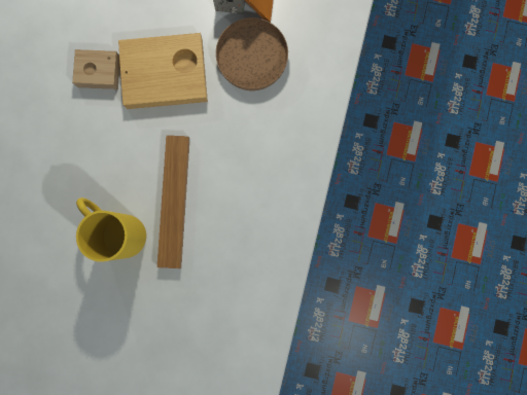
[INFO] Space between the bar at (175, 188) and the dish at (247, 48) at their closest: 10.3 cm
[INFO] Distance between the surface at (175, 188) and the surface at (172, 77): 16.8 cm
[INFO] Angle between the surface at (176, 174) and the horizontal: 0 degrees
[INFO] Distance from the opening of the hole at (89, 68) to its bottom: 0.8 cm
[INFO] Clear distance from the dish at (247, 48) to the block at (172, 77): 2.0 cm
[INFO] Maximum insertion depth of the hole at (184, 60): 1.6 cm
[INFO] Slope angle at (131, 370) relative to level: 0 degrees
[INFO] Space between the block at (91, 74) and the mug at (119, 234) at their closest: 17.7 cm
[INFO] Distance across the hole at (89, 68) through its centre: 2.0 cm
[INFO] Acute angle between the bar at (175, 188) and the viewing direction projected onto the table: 4 degrees
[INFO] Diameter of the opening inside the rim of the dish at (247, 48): 10.8 cm
